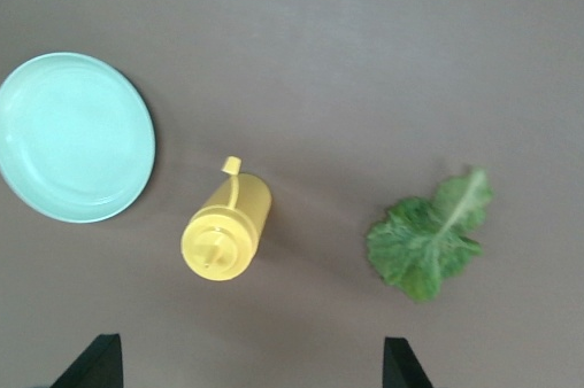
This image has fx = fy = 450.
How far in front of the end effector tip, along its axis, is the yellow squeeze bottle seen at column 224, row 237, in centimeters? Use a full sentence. The forward distance from the fingertips along the gripper's pointing direction to the yellow squeeze bottle seen at column 224, row 237 is 20.2 centimeters.
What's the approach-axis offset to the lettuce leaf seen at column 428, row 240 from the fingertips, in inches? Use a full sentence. Measured along the approach axis, the fingertips are short of the lettuce leaf seen at column 428, row 240 by 13.5 inches.
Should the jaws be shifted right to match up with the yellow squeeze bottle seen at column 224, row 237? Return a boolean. false
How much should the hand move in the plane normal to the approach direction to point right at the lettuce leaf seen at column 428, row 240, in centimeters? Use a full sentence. The in-plane displacement from the gripper axis to the lettuce leaf seen at column 428, row 240 amounts to 17.6 centimeters right and 4.2 centimeters down.
